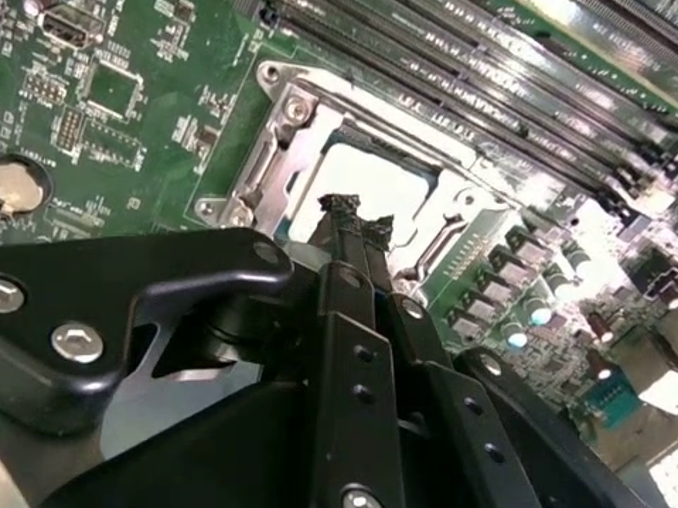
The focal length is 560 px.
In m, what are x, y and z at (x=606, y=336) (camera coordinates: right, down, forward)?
(0.109, 0.034, 0.234)

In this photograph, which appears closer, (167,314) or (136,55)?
(167,314)

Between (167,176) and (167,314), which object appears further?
(167,176)

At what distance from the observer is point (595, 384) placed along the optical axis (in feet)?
0.866

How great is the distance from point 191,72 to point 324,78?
0.044 m

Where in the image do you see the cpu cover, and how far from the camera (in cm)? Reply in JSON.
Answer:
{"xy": [278, 154], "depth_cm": 19.4}

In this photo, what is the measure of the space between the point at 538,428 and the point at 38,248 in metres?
0.090

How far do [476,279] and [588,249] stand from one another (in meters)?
0.044

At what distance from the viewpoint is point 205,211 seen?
21.2 centimetres

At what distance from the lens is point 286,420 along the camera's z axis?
0.080 m

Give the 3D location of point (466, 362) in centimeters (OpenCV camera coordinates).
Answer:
(2.6, 2.2, 11.6)

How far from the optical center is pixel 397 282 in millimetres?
224

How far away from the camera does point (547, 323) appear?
24.4 centimetres

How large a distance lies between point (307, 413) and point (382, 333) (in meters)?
0.042

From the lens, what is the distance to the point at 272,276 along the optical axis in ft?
0.362

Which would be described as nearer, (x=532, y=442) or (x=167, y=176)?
(x=532, y=442)

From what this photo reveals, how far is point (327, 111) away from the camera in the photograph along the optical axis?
0.186m

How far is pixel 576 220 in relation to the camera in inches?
8.60
